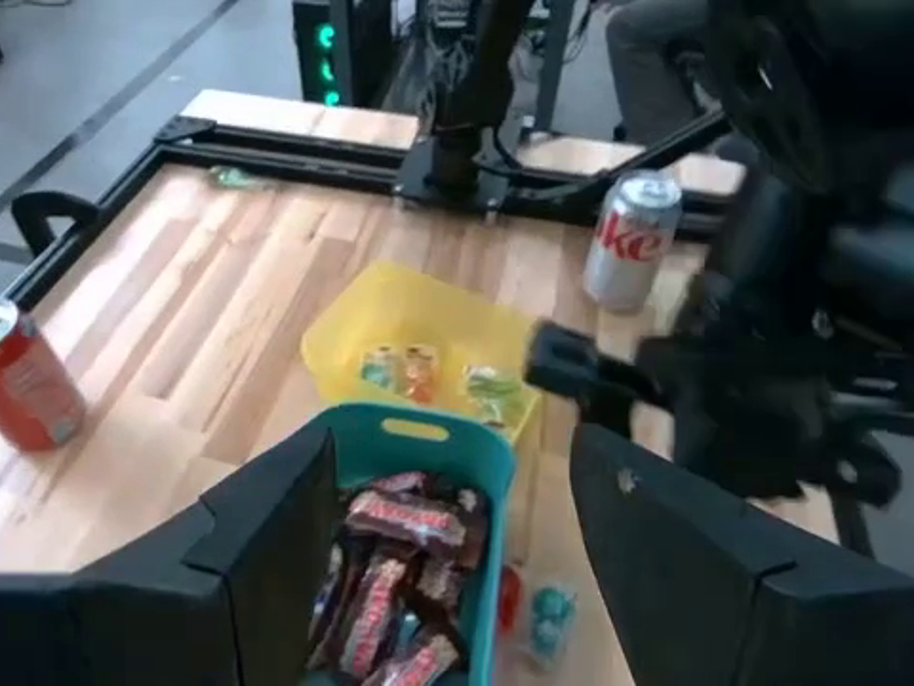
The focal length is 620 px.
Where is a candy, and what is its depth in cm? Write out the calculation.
Pixel: (406, 517)
Endpoints: (352, 501), (482, 545)
Size in pixels = sqrt((482 - 352)^2 + (545 - 501)^2) = 137 px
True size: about 9.1 cm
Depth = focal length * true size / size in pixels = 620 * 9.1 / 137 = 41.2 cm
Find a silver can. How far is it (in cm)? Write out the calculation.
Pixel: (642, 202)
Endpoints: (605, 307), (657, 171)
Size in pixels = sqrt((657 - 605)^2 + (307 - 171)^2) = 146 px
True size: about 13.1 cm
Depth = focal length * true size / size in pixels = 620 * 13.1 / 146 = 55.6 cm
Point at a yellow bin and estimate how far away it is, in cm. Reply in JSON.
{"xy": [397, 307], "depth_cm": 56.5}
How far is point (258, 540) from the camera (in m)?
0.07
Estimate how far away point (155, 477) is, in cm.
48.7
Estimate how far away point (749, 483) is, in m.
0.26
